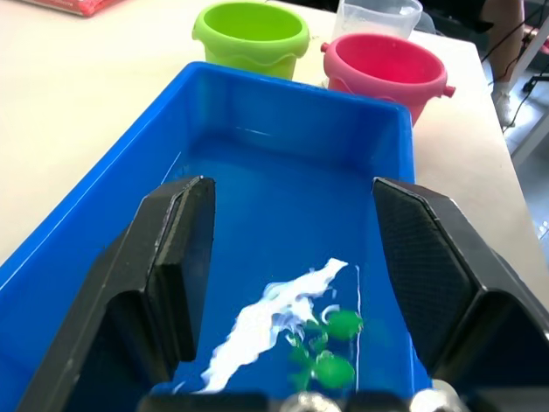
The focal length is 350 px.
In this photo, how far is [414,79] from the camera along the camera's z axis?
1.194ft

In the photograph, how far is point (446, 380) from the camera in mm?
66

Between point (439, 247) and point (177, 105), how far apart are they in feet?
0.788

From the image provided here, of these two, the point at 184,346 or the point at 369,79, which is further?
the point at 369,79

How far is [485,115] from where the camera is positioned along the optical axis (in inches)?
17.76

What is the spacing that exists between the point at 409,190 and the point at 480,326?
0.102 feet

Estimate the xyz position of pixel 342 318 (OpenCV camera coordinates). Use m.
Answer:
(0.039, 0.065, 0.198)

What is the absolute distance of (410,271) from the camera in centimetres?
7.4

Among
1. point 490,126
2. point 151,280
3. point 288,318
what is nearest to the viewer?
point 151,280

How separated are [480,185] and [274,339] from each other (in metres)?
0.278

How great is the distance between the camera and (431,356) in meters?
0.066

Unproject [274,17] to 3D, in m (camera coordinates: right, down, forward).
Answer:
(-0.001, -0.209, 0.378)

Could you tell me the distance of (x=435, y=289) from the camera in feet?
0.211

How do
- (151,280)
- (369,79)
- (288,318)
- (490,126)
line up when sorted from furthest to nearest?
(490,126), (369,79), (288,318), (151,280)

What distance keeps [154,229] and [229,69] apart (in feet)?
0.850

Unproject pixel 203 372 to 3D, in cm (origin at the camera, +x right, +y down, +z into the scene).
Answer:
(-3.6, 8.4, 17.3)

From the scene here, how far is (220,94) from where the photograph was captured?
297 mm

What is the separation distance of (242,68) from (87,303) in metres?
0.306

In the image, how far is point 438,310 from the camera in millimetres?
64

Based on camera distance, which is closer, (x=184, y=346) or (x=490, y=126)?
(x=184, y=346)

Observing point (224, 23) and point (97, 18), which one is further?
point (97, 18)

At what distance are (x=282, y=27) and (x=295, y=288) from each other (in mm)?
296

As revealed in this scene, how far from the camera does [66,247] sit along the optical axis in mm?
170
